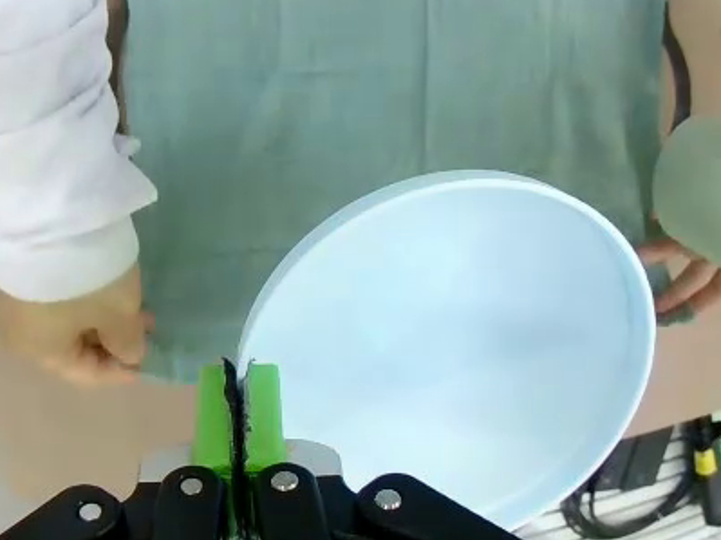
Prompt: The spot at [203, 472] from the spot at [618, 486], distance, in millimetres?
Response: 773 millimetres

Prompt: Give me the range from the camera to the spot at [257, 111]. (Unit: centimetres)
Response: 40.2 centimetres

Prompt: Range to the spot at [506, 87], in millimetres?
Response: 445 millimetres

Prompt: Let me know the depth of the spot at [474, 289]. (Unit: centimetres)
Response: 18.4 centimetres

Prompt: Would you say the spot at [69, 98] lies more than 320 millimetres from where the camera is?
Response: no

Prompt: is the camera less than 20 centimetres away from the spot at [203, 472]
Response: yes

